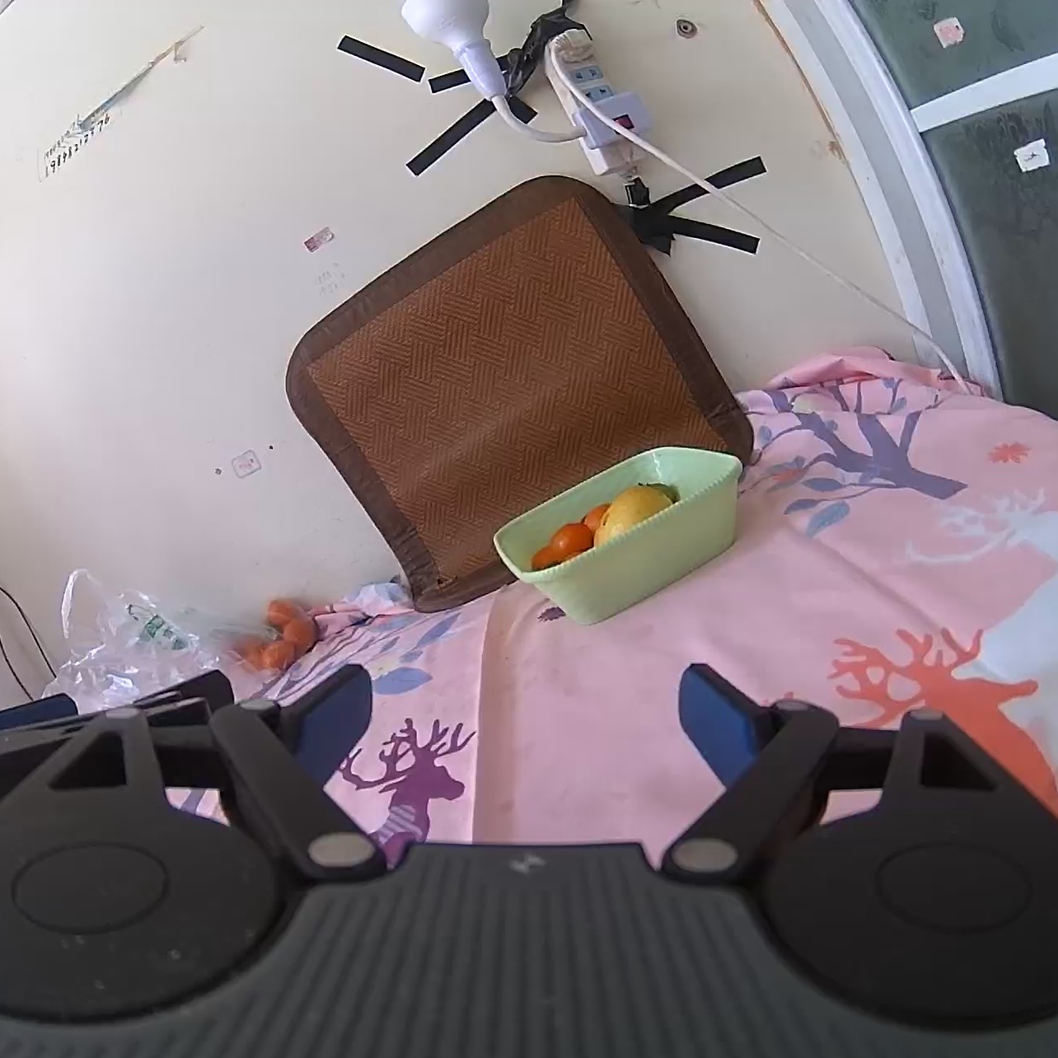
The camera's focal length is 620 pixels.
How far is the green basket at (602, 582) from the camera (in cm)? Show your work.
Physical size: about 15.9 cm
Edge pixels: (532, 584), (741, 471)
Size in pixels = sqrt((741 - 532)^2 + (584 - 471)^2) = 238 px
Depth = focal length * physical size / size in pixels = 620 * 15.9 / 238 = 41.4 cm
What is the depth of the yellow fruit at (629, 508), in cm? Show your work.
Physical size: about 4.9 cm
Edge pixels: (599, 526), (661, 490)
Size in pixels = sqrt((661 - 599)^2 + (526 - 490)^2) = 72 px
Depth = focal length * physical size / size in pixels = 620 * 4.9 / 72 = 42.2 cm
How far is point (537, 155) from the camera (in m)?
0.54
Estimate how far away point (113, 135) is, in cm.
50.9
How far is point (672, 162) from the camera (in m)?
0.43
